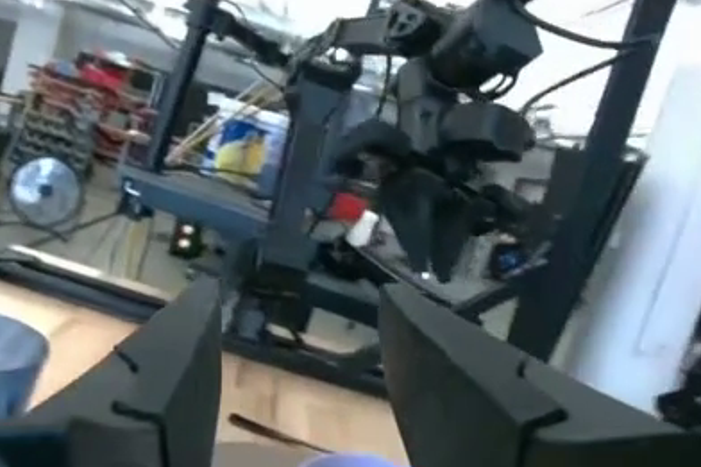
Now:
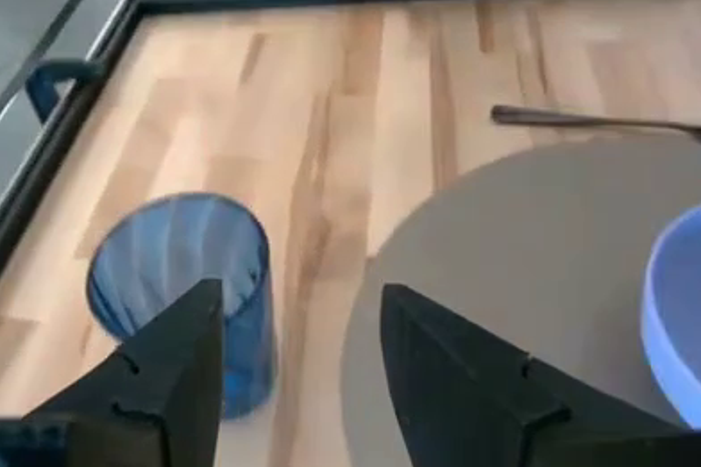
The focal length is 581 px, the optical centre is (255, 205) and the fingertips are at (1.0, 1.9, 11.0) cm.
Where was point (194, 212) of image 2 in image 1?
[2, 327]
